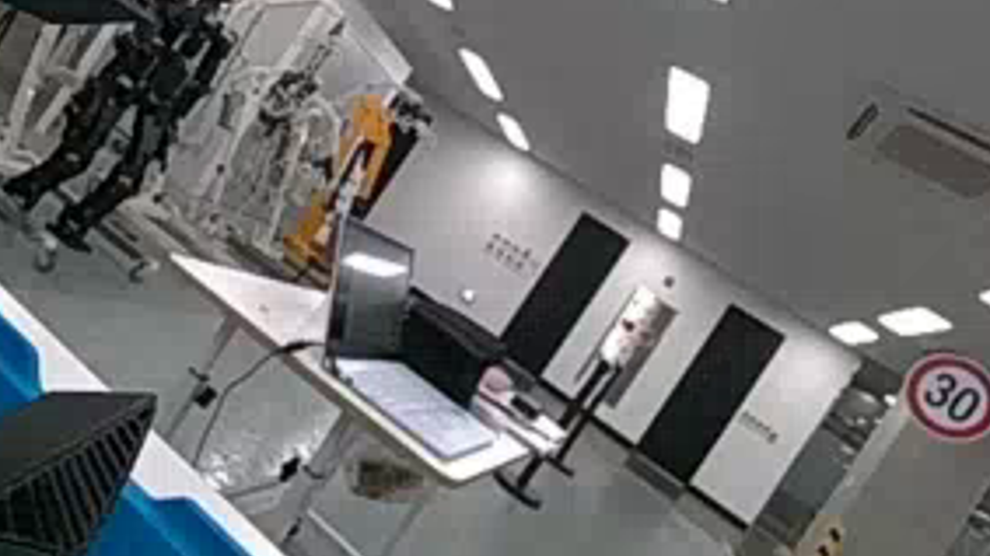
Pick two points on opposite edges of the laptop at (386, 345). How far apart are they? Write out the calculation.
Actual size ≈ 36.3 cm
Edge pixels: (338, 238), (437, 458)
Apparent size = √((437 − 338)² + (458 − 238)²) = 241 px
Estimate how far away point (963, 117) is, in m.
3.409
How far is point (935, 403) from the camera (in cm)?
404.9
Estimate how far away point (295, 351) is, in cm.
112.3
